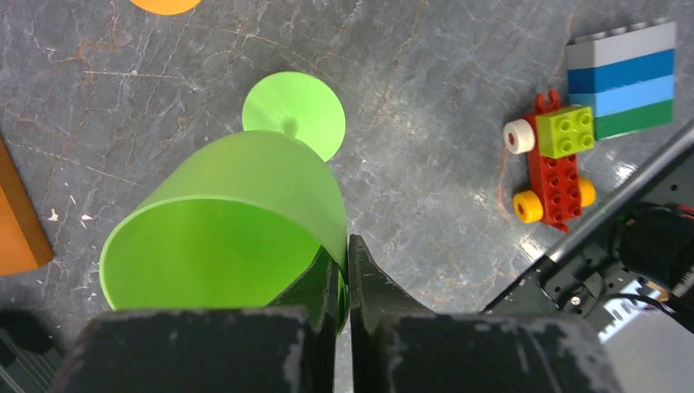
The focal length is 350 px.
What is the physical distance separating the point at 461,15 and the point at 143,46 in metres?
0.242

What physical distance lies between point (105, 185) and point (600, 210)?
442mm

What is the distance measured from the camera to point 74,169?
28.0 centimetres

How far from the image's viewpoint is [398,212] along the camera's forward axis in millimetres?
316

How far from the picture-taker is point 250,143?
0.443 ft

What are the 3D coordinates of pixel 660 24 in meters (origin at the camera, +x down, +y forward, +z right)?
(-0.128, 0.261, 0.229)

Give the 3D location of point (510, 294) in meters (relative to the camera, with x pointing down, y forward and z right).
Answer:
(0.096, 0.350, 0.157)

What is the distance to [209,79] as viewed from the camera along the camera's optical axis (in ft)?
0.888

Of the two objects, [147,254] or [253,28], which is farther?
[253,28]

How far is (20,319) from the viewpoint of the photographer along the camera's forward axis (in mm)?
294

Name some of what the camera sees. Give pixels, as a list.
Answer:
- green wine glass [229,213]

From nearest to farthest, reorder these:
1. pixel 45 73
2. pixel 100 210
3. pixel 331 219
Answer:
pixel 331 219
pixel 45 73
pixel 100 210

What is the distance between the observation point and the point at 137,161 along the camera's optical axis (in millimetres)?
283

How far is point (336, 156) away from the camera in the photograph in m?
0.296

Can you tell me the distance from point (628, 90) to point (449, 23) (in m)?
0.148

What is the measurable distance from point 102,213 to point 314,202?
259 millimetres

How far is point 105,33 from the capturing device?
0.255 m

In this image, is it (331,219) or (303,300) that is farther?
(331,219)
